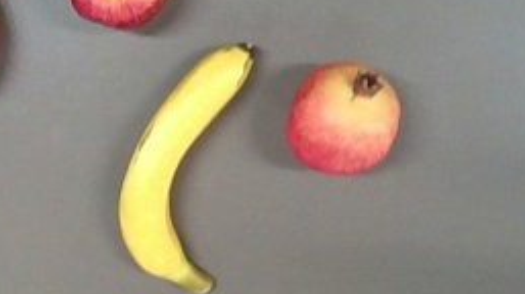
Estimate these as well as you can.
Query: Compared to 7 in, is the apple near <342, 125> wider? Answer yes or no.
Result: No.
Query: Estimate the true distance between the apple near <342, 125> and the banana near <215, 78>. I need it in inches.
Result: 3.8
